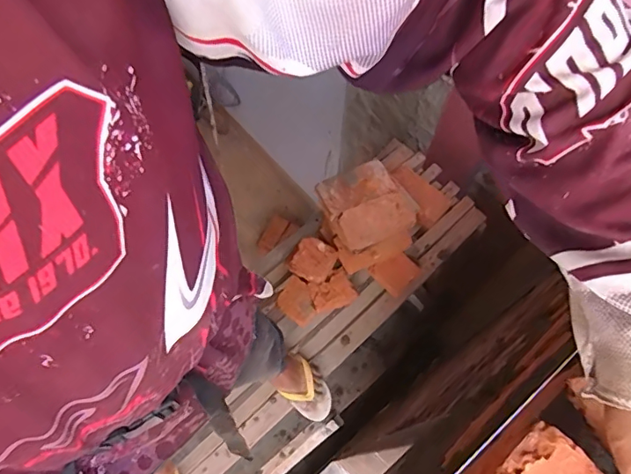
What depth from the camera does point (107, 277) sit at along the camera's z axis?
244mm

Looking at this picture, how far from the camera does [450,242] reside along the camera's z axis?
1.573m

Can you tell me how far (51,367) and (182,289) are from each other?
8.8cm

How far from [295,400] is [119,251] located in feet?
3.869

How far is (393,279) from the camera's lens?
1.428 meters

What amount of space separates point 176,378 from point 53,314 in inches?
7.37

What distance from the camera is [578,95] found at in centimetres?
25.1

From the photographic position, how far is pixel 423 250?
1.584 metres

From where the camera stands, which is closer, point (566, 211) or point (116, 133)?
point (116, 133)

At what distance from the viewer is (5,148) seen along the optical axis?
0.170m

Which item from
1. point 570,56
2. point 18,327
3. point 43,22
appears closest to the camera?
point 43,22

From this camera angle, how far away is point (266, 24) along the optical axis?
9.91 inches

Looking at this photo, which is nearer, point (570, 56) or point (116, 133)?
point (116, 133)

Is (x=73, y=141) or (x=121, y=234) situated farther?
(x=121, y=234)

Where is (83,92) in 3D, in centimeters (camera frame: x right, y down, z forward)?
(-8.5, -5.2, 18.6)

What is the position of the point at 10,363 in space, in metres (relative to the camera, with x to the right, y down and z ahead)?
(-0.144, 0.060, 0.233)

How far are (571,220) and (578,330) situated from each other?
2.80 inches

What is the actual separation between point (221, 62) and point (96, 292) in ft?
0.477

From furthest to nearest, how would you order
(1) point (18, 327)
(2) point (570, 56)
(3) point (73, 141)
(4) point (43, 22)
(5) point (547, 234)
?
1. (5) point (547, 234)
2. (2) point (570, 56)
3. (1) point (18, 327)
4. (3) point (73, 141)
5. (4) point (43, 22)

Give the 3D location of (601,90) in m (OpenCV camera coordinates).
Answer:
(0.139, -0.071, 0.247)

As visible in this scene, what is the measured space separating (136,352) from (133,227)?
0.105 metres

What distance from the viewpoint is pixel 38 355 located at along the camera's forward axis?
24.4cm

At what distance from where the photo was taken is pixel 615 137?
9.56 inches
